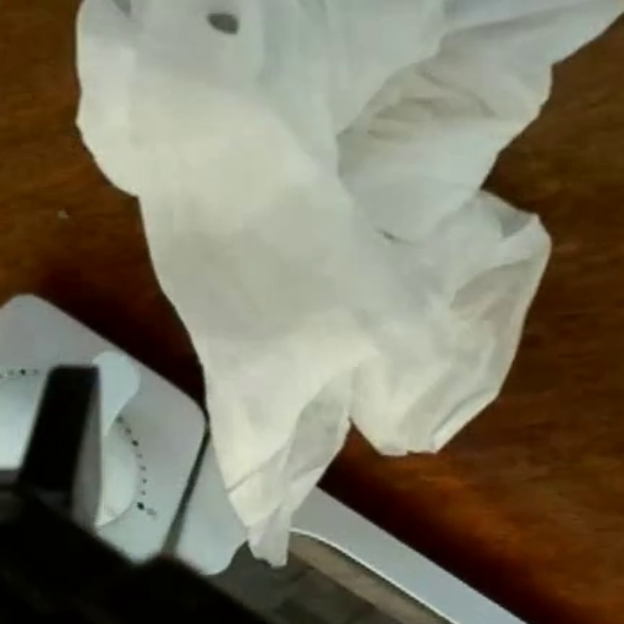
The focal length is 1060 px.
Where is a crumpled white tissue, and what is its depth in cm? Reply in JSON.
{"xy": [318, 142], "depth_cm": 21.5}
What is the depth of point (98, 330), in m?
0.300
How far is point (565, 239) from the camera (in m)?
0.252
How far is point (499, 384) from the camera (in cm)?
25.9
